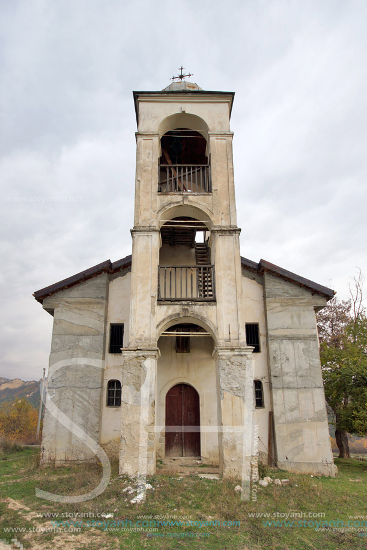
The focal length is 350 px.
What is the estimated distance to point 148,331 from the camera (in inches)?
427

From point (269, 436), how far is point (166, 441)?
374 centimetres

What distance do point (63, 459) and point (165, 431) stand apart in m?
3.67

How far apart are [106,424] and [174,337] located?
4048 mm

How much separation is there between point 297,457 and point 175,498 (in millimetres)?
5811

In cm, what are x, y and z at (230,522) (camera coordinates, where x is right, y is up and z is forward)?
(96, -504, 712)

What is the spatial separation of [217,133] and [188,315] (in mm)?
7245

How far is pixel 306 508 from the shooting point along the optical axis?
7.92 metres

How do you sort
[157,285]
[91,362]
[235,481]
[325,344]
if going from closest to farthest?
[235,481]
[157,285]
[91,362]
[325,344]

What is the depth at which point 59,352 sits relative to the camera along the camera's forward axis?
1366cm

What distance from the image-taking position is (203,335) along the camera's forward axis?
451 inches

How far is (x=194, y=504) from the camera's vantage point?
26.0ft

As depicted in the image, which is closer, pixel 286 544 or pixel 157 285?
pixel 286 544

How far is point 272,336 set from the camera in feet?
44.2

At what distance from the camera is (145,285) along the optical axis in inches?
447

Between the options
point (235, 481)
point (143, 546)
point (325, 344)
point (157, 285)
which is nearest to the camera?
point (143, 546)

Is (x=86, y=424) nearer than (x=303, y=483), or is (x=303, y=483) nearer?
(x=303, y=483)

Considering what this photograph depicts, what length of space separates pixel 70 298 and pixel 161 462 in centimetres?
705

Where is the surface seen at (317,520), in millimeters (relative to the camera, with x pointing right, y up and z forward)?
(2814, -5162, 7363)

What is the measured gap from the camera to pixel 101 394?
1318 cm

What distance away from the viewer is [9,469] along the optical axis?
1226 centimetres

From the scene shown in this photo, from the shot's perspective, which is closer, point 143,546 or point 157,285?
point 143,546

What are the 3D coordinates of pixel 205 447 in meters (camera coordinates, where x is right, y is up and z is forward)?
(0.76, -6.10, 12.37)
